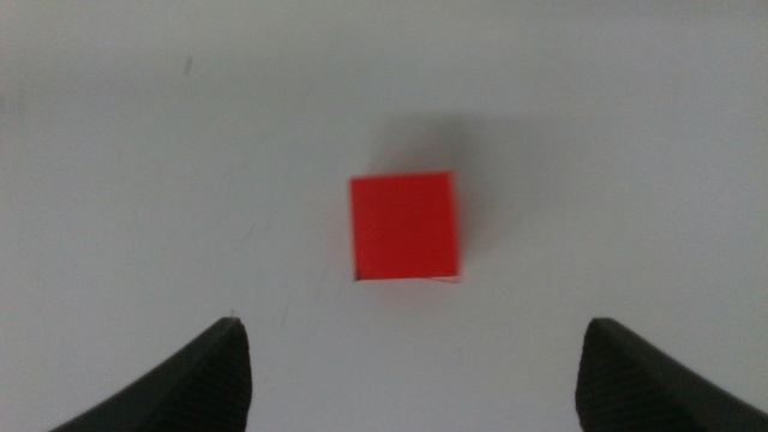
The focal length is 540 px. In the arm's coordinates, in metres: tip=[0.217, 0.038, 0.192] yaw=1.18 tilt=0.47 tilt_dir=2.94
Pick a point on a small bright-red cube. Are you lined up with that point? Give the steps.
Small bright-red cube: pixel (403, 209)
Going straight down, the gripper lands at: (427, 308)
Gap right in the image ≈ -0.010 m
Gap up in the image ≈ 0.049 m
Image right, in the arm's axes = (cos(yaw), sin(yaw)) = (cos(1.18), sin(1.18)) = (0.381, 0.925)
Image up, in the arm's axes = (-sin(yaw), cos(yaw)) = (-0.925, 0.381)
Move = gap right × image right + gap up × image up = -0.010 × (0.381, 0.925) + 0.049 × (-0.925, 0.381) = (-0.049, 0.009) m
New position = tip + move = (0.217, 0.038) + (-0.049, 0.009) = (0.168, 0.047) m
Distance to move = √((-0.049)² + 0.009²) = 0.050 m
Lined up (within 0.02 m)? 0.050 ≥ 0.02, so no
